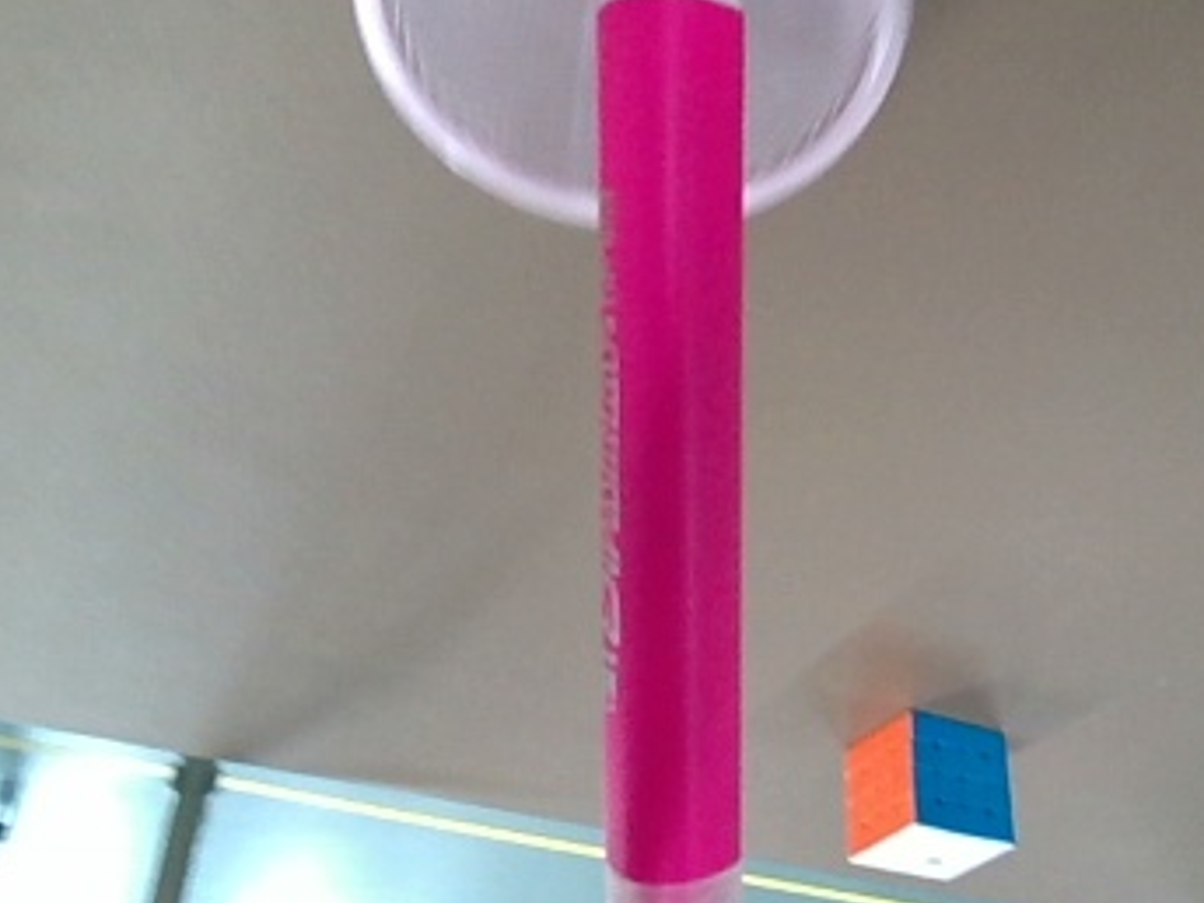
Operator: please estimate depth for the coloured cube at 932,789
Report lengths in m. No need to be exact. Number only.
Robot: 0.66
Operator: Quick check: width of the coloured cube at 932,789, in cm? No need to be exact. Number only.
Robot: 8
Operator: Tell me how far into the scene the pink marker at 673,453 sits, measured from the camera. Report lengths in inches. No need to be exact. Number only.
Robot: 5
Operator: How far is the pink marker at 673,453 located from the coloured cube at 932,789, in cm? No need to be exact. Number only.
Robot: 55
